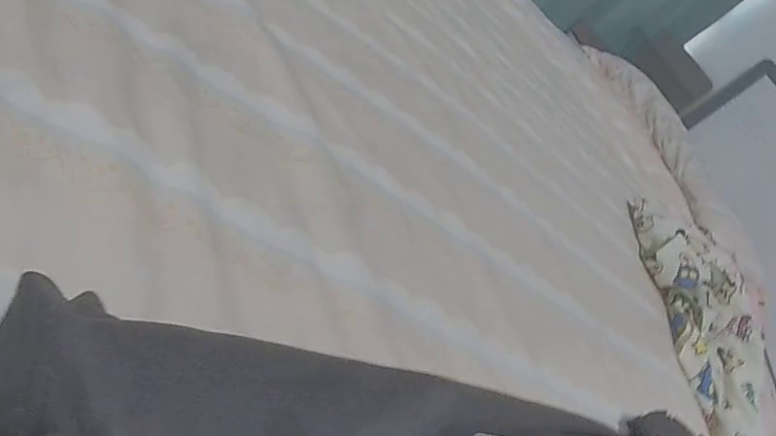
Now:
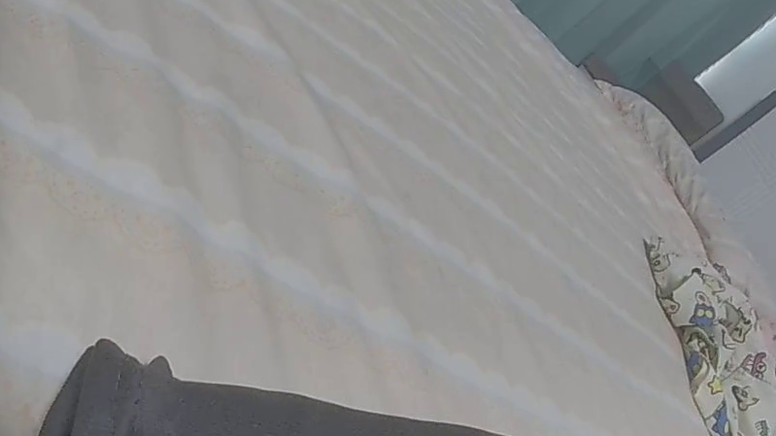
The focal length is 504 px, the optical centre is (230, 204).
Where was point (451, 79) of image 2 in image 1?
[426, 35]
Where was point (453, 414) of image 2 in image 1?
[416, 362]
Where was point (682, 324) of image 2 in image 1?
[665, 285]
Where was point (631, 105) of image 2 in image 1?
[619, 71]
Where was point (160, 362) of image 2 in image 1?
[90, 297]
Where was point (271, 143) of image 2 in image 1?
[228, 88]
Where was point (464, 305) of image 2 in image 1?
[431, 254]
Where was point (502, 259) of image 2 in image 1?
[474, 212]
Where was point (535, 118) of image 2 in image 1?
[515, 78]
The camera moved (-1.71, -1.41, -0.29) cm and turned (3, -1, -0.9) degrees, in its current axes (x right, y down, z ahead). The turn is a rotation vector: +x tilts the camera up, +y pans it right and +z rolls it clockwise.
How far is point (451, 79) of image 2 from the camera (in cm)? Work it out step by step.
Same point in image 1: (426, 35)
Lens distortion: too large to triangulate
Estimated depth ≈ 48.0 cm
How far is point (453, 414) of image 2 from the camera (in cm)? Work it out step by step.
Same point in image 1: (416, 362)
Lens distortion: too large to triangulate
Estimated depth ≈ 22.3 cm
